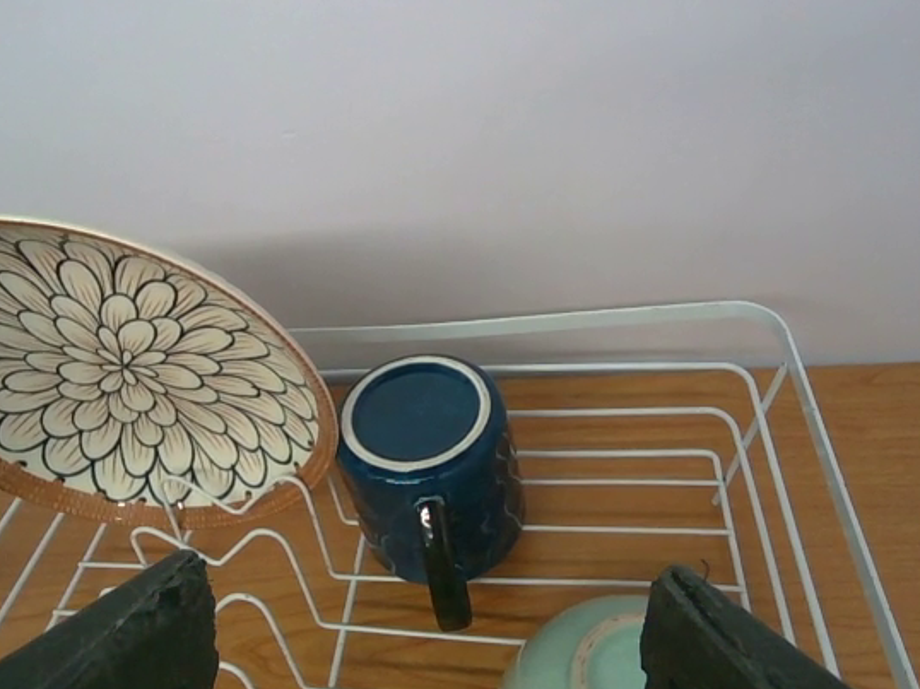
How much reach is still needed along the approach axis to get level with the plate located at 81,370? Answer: 194 millimeters
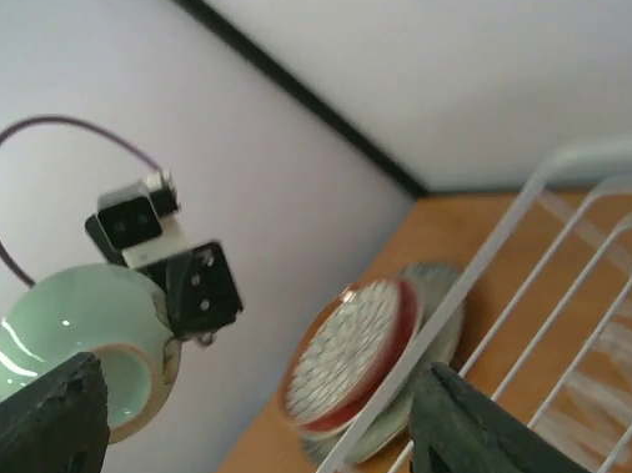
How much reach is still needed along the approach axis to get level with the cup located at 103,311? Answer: 149 millimeters
